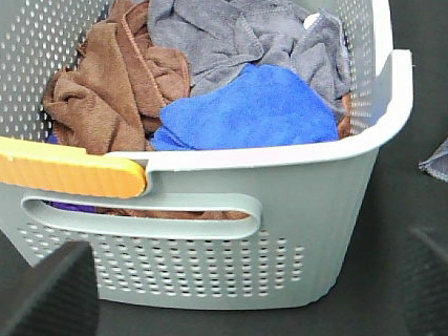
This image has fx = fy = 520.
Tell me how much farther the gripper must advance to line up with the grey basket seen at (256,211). approx. 0.122 m
